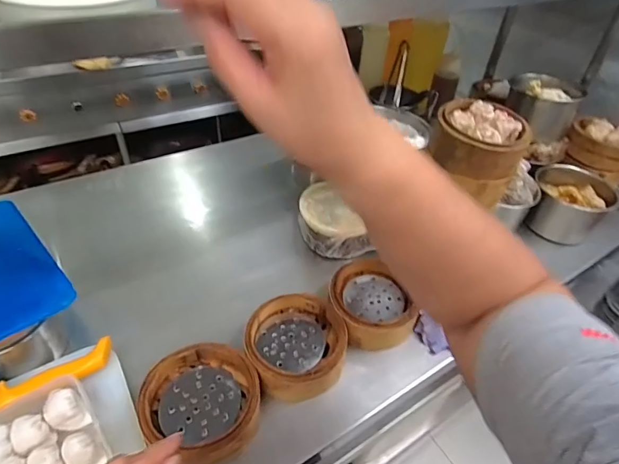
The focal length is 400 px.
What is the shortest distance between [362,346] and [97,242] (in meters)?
0.639

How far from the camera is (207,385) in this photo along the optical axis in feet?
1.800

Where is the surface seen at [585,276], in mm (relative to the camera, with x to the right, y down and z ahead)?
(738, 119, 1046)

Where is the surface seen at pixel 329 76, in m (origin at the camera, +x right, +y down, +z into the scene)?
(0.010, -0.078, 0.198)

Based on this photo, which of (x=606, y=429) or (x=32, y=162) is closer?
(x=606, y=429)

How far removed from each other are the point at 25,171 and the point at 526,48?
2.107 metres

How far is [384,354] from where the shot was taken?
618mm

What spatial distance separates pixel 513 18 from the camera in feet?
3.020

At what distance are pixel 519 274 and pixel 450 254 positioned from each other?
78mm

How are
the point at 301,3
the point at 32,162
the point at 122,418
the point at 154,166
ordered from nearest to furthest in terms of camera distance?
the point at 301,3 < the point at 122,418 < the point at 154,166 < the point at 32,162

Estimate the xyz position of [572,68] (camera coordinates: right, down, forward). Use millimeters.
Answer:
(575, -356, 839)

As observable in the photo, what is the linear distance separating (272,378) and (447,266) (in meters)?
0.338

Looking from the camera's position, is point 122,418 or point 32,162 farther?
point 32,162

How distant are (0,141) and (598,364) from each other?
84.82 inches

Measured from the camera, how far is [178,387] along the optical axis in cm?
54.6

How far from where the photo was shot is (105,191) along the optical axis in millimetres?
896

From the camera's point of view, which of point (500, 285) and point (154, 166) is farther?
point (154, 166)

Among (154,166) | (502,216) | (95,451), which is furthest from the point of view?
(154,166)

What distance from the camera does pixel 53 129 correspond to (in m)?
1.793

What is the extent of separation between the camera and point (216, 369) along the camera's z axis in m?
0.566

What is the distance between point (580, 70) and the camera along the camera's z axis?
0.818 metres

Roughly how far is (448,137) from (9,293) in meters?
0.638

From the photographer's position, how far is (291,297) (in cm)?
62.0
